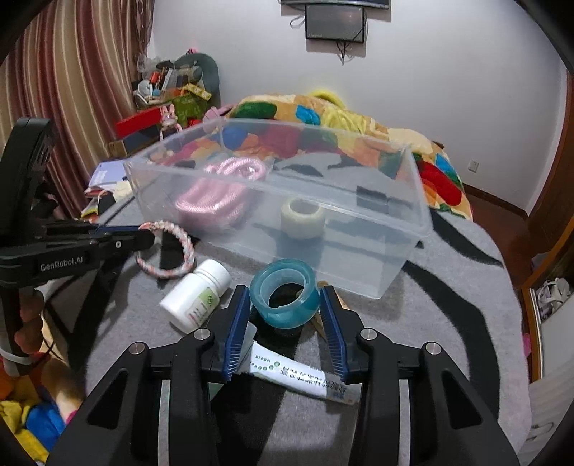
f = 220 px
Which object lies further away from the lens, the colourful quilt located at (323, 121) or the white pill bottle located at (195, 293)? The colourful quilt
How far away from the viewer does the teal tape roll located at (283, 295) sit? 14.3 cm
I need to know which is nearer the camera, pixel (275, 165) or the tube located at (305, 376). The tube located at (305, 376)
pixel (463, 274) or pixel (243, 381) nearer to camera Pixel (243, 381)
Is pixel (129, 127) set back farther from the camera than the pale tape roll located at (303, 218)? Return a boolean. True
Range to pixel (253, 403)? 9.9 cm
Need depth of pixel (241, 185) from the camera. 13.1 cm
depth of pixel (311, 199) 11.7 cm
